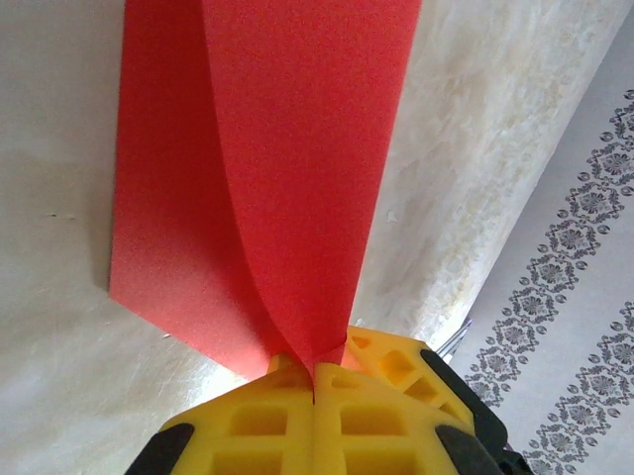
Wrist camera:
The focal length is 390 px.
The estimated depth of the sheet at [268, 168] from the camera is 9.7 cm.
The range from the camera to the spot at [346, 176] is 11.4 cm.
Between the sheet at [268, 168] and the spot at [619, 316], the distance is 66.2 cm.
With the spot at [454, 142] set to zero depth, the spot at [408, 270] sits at 4.5 cm.
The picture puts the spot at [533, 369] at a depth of 63.2 cm.
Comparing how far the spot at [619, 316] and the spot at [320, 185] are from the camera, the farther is the spot at [619, 316].
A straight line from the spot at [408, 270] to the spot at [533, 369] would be 51.2 cm long.
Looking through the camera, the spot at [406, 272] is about 26.4 cm away.
